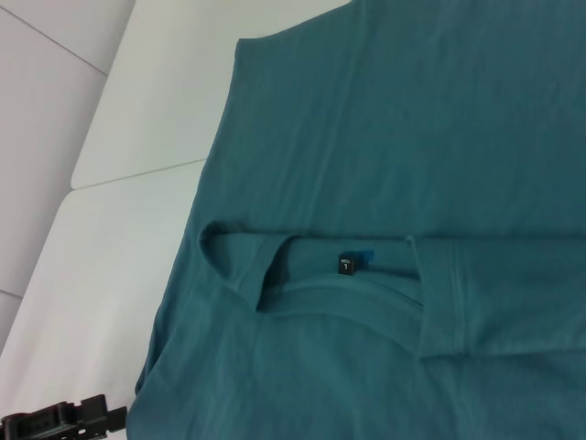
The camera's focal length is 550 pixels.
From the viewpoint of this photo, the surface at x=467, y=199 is 370mm away.
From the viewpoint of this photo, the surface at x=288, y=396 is 410mm away.
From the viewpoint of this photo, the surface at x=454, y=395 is 325mm away.
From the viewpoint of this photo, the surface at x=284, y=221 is 488mm away.
